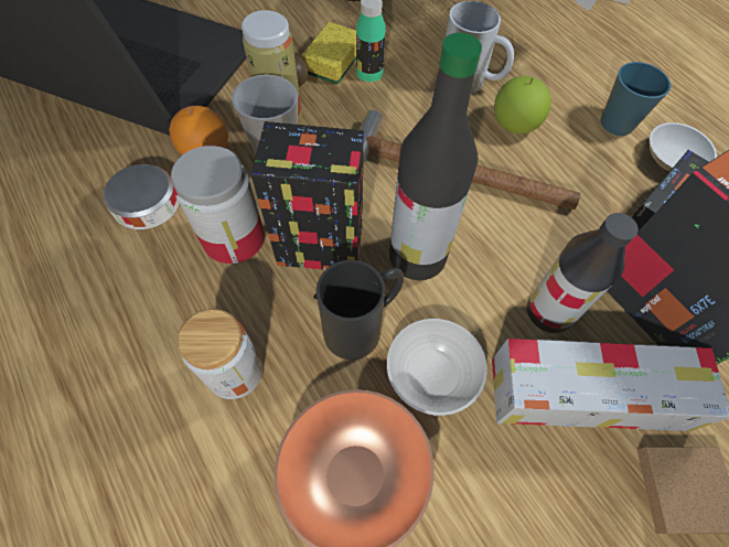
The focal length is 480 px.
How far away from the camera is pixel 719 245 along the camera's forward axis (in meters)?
0.44

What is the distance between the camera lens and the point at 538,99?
2.220 feet

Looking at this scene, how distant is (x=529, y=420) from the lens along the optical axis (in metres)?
0.50

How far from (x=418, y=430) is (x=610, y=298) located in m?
0.32

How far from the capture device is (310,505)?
18.34 inches

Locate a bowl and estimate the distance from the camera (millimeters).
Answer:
[354,474], 491 millimeters

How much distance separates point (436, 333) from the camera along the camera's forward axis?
1.820ft

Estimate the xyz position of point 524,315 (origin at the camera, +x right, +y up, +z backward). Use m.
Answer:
(0.199, -0.053, -0.586)

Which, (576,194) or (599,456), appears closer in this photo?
(599,456)

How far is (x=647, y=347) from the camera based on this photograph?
0.49m

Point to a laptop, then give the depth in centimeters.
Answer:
(84, 47), 59.0 centimeters

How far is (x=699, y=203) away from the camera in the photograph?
44.0 cm

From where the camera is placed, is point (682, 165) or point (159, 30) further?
point (159, 30)

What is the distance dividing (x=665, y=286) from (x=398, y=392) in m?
0.32

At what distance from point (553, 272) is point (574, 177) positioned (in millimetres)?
257

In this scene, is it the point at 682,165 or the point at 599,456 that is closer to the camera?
the point at 599,456

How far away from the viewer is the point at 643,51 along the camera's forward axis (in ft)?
2.77

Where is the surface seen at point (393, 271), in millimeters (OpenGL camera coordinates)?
(30, 1, -505)

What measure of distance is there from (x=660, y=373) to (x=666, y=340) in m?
0.10
